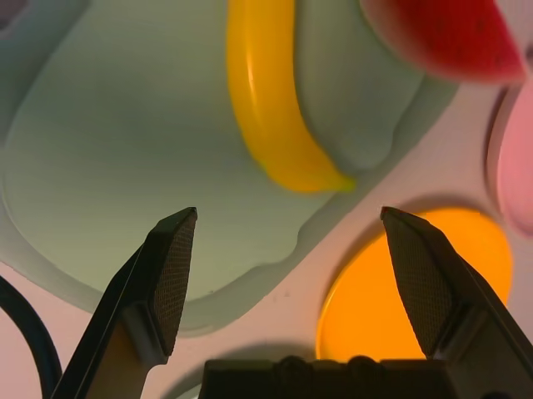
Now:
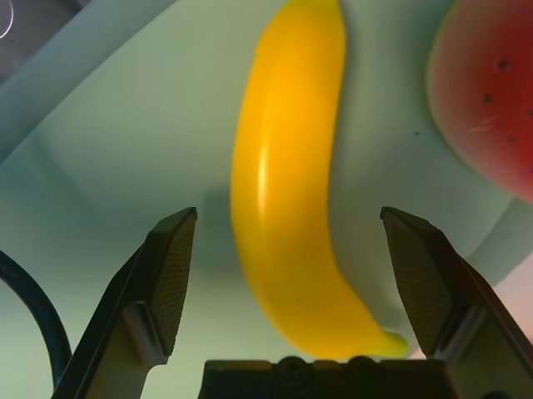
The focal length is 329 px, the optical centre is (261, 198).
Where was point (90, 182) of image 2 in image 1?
[126, 80]
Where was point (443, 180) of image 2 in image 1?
[379, 72]
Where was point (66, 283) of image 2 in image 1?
[111, 162]
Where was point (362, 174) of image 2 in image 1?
[323, 69]
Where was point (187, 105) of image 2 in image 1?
[195, 17]
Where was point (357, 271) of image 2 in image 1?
[324, 144]
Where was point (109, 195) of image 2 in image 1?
[141, 90]
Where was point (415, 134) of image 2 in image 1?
[358, 37]
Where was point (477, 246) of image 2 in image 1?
[406, 122]
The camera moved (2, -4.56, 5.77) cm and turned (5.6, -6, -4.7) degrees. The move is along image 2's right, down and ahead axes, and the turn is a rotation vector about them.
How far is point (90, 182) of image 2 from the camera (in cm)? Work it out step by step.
Same point in image 1: (126, 80)
Lens distortion: small
Corrected for the turn = (126, 80) rotated by (-5.6, 6, 4.7) degrees = (176, 110)
Shift in x = 176 - 90 = 86 px
Pixels from centre = 176 - 261 = -85 px
Depth = (focal length · move right - pixels from centre · move ahead) / shift = (329 · 2 - (-85) · 5.77) / 86 = (658 - (-490.45)) / 86 = 1148.45 / 86 = 13.4 cm
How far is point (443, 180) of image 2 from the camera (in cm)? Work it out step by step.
Same point in image 1: (379, 72)
Lens distortion: small
Corrected for the turn = (379, 72) rotated by (-5.6, 6, 4.7) degrees = (424, 114)
Shift in y = 114 - 180 = -66 px
Pixels from centre = 114 - 198 = -84 px
Depth = (focal length · move down - pixels from centre · move ahead) / shift = (329 · (-4.56) - (-84) · 5.77) / (-66) = (-1500.24 - (-484.68)) / (-66) = -1015.56 / (-66) = 15.4 cm
